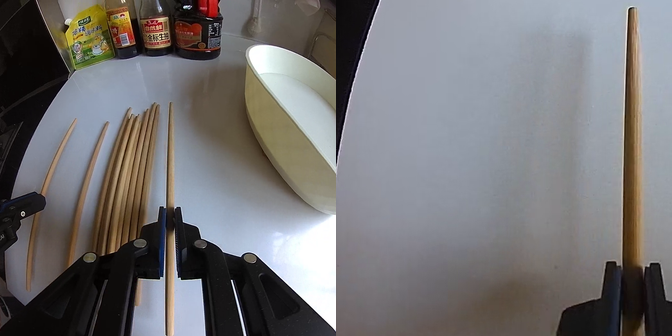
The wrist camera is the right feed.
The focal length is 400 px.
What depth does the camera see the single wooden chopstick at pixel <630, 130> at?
Roughly 14.8 centimetres.
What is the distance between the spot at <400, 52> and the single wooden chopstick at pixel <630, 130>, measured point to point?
Roughly 13.5 centimetres.
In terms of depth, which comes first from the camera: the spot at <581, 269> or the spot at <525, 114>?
The spot at <581, 269>.
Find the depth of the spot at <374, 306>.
Roughly 16.4 centimetres.
